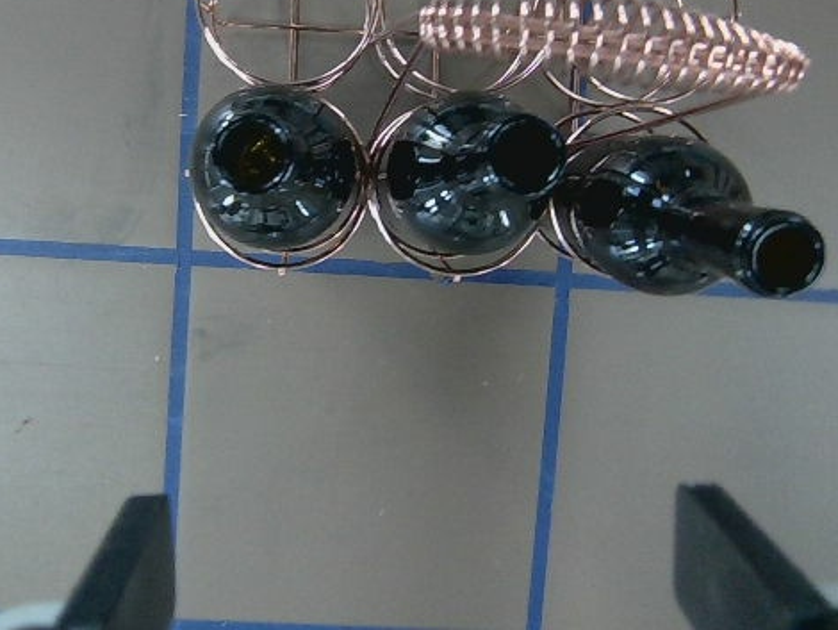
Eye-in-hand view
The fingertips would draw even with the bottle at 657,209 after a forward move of 19 centimeters.
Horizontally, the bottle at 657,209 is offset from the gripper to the right.
